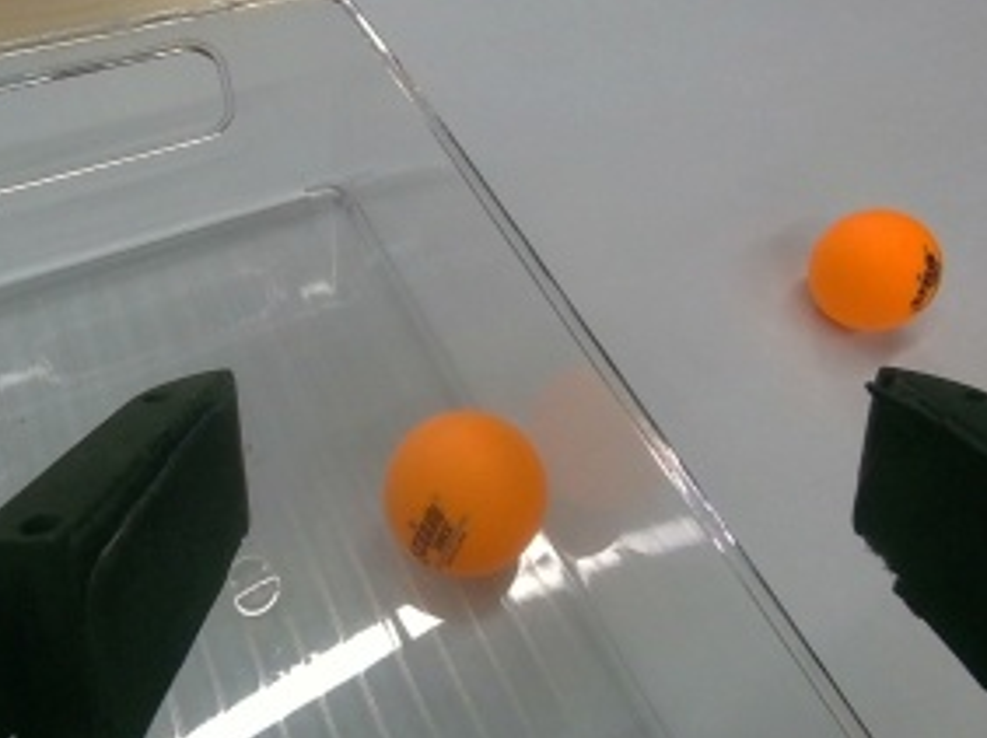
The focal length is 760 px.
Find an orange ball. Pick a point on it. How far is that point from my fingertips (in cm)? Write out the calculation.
Where the fingertips would meet: pixel (541, 410), depth: about 11.4 cm
Orange ball: pixel (467, 487), depth: about 17.3 cm
Ahead = object depth - fingertip depth = 17.3 - 11.4 = 5.9 cm
Right of the fingertips: about -1.2 cm
Down from the fingertips: about 2.2 cm
Total distance = sqrt(ahead^2 + right^2 + down^2) = sqrt(5.9^2 + (-1.2)^2 + 2.2^2) = 6.4 cm
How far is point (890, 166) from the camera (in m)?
0.31
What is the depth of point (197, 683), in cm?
18.5
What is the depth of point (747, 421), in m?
0.24
